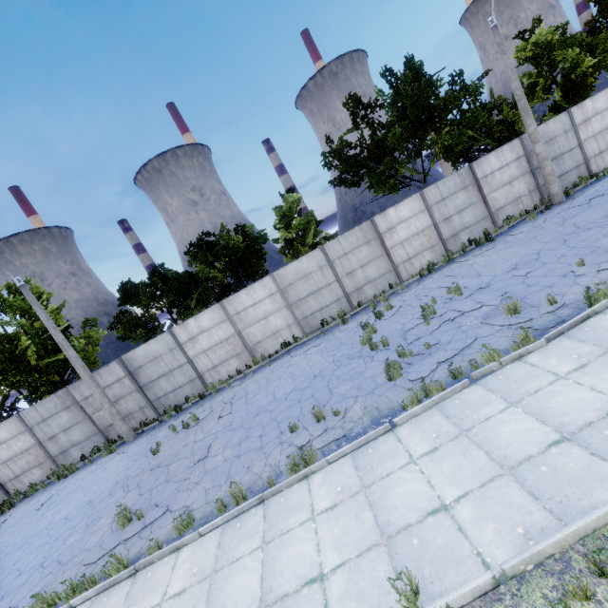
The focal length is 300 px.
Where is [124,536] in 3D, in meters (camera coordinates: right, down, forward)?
(-4.46, 5.79, 7.58)

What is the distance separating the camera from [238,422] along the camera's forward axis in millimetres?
10438

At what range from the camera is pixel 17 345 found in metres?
15.5

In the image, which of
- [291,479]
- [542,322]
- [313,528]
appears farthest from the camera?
[542,322]

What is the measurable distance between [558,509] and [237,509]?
17.7 ft

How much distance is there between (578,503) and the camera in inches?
141

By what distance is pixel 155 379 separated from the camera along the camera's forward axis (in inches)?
615

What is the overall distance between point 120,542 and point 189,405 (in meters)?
7.69

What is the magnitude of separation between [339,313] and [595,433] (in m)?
11.7

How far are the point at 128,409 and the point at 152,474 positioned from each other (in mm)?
6800

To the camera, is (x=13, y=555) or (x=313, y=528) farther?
(x=13, y=555)

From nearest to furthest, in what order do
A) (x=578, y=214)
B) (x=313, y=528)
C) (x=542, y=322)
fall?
(x=313, y=528), (x=542, y=322), (x=578, y=214)

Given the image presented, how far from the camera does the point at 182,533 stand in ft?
21.8

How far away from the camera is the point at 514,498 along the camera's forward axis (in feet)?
13.0

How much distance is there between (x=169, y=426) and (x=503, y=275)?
13921 mm

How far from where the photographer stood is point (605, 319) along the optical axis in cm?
610

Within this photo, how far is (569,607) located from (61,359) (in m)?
23.4

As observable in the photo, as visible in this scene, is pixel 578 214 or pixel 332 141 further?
pixel 332 141

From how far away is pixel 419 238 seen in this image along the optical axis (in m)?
15.8

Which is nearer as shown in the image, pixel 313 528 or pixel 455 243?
pixel 313 528

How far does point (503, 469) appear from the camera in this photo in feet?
14.4

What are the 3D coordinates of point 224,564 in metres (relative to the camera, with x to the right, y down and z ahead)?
(-1.39, 4.57, 5.32)

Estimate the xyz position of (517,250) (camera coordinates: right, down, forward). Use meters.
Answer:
(8.42, -2.12, 12.01)
